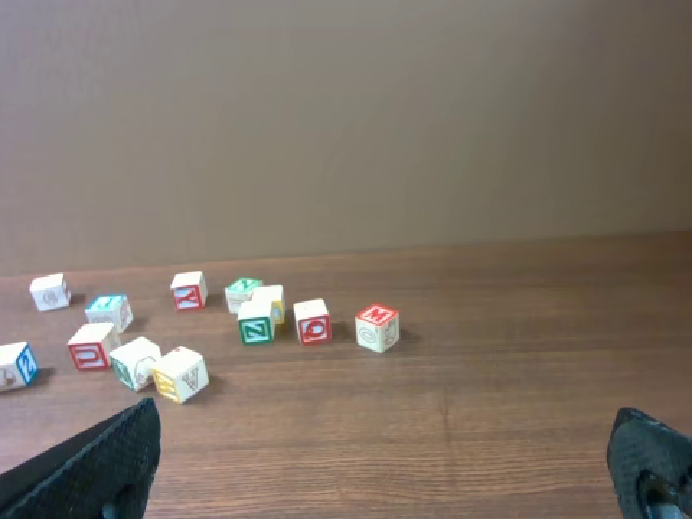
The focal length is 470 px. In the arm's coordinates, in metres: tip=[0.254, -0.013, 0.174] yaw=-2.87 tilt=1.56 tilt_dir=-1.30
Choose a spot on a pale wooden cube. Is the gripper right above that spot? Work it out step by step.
Pale wooden cube: pixel (6, 368)
Where the gripper would land: below the picture
Gap right in the picture ~ -0.328 m
Gap up in the picture ~ 0.243 m
Picture right, in the arm's axes = (cos(yaw), sin(yaw)) = (cos(-2.87), sin(-2.87)) = (-0.963, -0.268)
Picture up, in the arm's axes = (-sin(yaw), cos(yaw)) = (0.268, -0.963)
Move = gap right * picture right + gap up * picture up = -0.328 * (-0.963, -0.268) + 0.243 * (0.268, -0.963) = (0.381, -0.146) m
New position = tip + move = (0.254, -0.013) + (0.381, -0.146) = (0.635, -0.159) m
Length of the move = sqrt(0.381**2 + (-0.146)**2) = 0.408 m
Lined up (within 0.02 m)? 0.408 >= 0.02, so no
